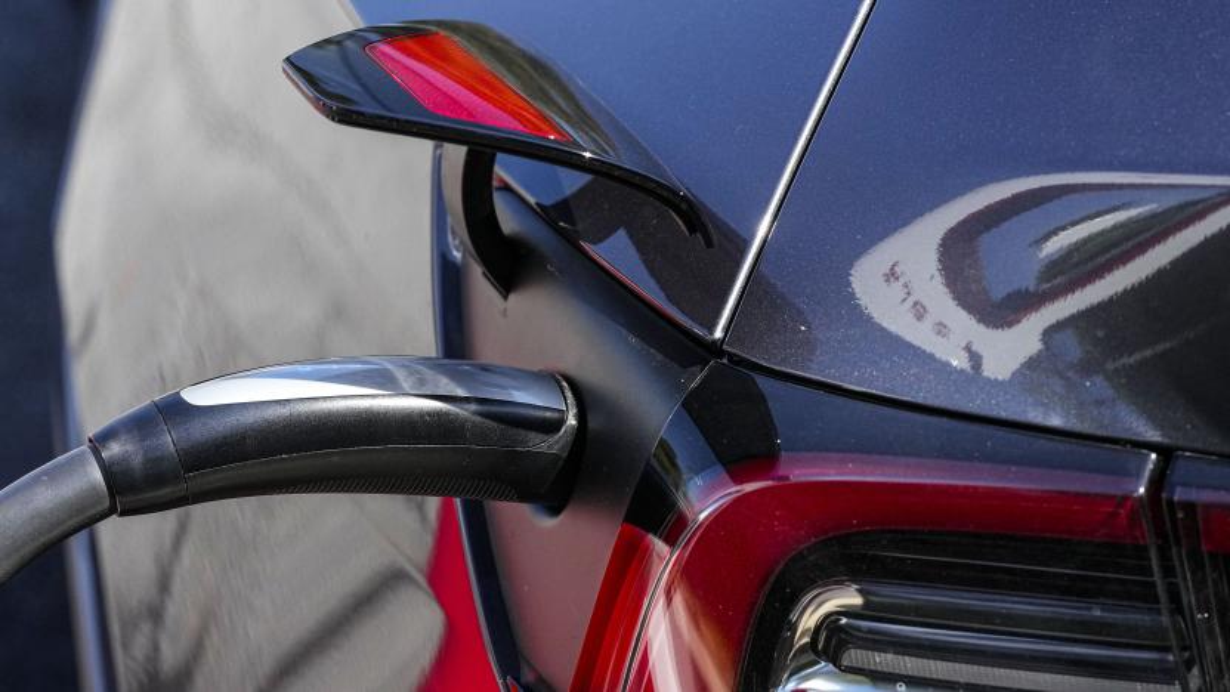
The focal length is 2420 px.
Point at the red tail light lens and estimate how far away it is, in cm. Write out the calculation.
Location: (459, 85)
Endpoints: (373, 43), (569, 139)
Size in the image = sqrt((569 - 373)**2 + (139 - 43)**2) = 218 px
Physical size ~ 7.8 cm
Distance = focal length * physical size / size in the image = 2420 * 7.8 / 218 = 86.6 cm
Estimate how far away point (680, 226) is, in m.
0.888
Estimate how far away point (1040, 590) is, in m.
0.791
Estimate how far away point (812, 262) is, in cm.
84.6
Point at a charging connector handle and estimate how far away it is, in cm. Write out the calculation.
Location: (348, 432)
Endpoints: (95, 445), (574, 423)
Size in the image = sqrt((574 - 95)**2 + (445 - 423)**2) = 480 px
Physical size ~ 16.9 cm
Distance = focal length * physical size / size in the image = 2420 * 16.9 / 480 = 85.2 cm
